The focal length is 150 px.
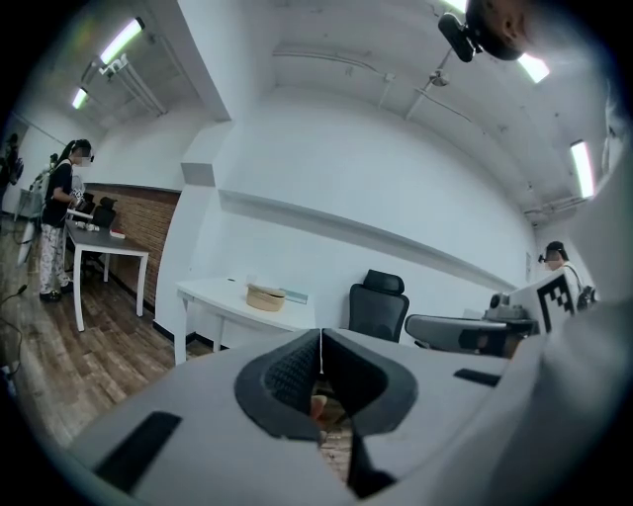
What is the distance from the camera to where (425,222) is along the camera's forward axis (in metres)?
1.192

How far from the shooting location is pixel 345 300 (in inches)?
48.93

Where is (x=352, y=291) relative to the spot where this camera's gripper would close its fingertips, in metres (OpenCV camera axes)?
(0.258, 0.257, 1.030)

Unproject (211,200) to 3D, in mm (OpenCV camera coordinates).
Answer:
(-935, -451, 1095)

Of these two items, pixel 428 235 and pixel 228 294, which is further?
pixel 428 235

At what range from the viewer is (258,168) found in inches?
45.61

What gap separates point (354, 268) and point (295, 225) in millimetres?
638

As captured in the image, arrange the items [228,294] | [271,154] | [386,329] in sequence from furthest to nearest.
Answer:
[271,154]
[386,329]
[228,294]

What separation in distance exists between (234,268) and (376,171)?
1546mm

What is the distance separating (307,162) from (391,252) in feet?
3.641

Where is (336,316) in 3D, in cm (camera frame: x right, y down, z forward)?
(15.5, 56.4, 122.7)

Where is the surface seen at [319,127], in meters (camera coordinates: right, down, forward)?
(0.011, -1.241, 1.239)

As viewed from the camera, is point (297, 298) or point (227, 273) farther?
point (227, 273)

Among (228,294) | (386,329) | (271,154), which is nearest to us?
(228,294)

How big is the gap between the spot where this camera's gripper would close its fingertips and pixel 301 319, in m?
0.716

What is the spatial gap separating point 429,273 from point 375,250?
0.658m

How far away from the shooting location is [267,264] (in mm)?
1241

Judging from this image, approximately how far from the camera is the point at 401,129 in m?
1.303

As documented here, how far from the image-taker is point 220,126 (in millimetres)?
1003

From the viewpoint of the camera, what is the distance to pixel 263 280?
1.227 m

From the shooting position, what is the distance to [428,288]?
4.241 feet

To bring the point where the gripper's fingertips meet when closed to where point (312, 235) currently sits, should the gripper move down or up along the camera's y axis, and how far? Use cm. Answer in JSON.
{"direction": "up", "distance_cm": 19.4}

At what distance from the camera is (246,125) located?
116.1 cm

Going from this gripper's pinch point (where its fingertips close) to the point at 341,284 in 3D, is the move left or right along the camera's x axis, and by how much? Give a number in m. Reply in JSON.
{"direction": "right", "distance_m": 0.188}

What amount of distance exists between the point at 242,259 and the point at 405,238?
143.7 cm

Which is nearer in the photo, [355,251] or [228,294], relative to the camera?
[228,294]

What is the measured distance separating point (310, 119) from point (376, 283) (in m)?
1.733
